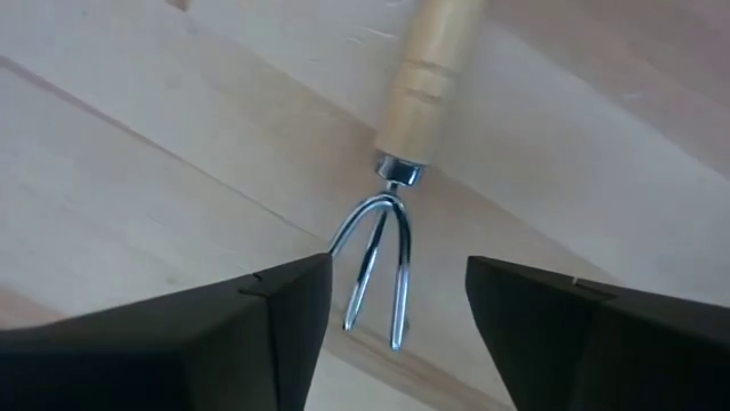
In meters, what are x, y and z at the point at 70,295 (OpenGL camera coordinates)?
(-0.124, -0.037, -0.154)

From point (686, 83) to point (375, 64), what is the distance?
0.290 feet

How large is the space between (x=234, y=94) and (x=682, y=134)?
0.450ft

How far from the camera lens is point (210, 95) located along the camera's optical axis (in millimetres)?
119

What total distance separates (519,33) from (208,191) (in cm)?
11.1

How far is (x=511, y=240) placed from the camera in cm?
12.6

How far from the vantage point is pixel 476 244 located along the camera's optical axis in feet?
0.419

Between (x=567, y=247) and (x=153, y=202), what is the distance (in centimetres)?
14.7

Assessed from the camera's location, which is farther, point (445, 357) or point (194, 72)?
point (445, 357)

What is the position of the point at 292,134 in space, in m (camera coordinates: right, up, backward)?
(-0.024, 0.024, -0.121)

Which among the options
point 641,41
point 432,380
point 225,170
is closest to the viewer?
point 641,41

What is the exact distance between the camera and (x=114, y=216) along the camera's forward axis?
0.139m

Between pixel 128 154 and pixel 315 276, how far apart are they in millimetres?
90

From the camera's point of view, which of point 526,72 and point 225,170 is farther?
point 225,170

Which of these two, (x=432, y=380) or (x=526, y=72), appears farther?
(x=432, y=380)

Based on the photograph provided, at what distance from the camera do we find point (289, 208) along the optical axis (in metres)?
0.130

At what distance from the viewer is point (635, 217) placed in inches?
4.68

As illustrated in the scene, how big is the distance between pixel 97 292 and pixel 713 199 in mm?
226

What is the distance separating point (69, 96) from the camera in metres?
0.124

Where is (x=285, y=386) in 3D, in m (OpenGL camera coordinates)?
(-0.015, -0.035, -0.071)

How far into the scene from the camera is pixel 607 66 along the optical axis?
10.5 cm

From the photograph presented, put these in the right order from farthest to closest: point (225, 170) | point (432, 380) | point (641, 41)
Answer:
point (432, 380), point (225, 170), point (641, 41)

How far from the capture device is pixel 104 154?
0.426 feet
